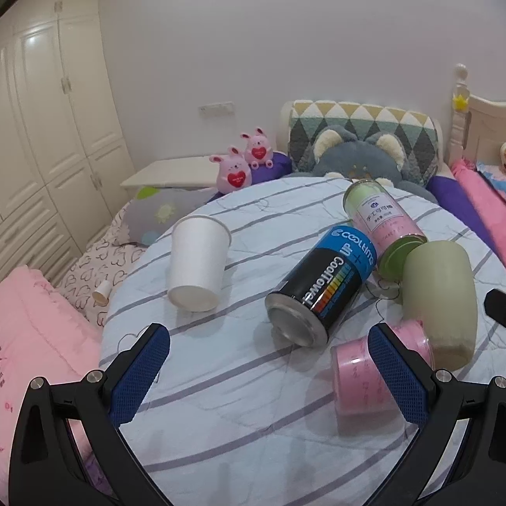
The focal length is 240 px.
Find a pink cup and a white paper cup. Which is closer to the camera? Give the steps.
Pink cup: at (362, 383), depth ≈ 13.0 cm
White paper cup: at (199, 267), depth ≈ 22.1 cm
Depths: 13.0 < 22.1
Answer: pink cup
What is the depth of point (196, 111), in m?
1.21
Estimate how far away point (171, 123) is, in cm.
132.0
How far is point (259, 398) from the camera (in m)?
0.17
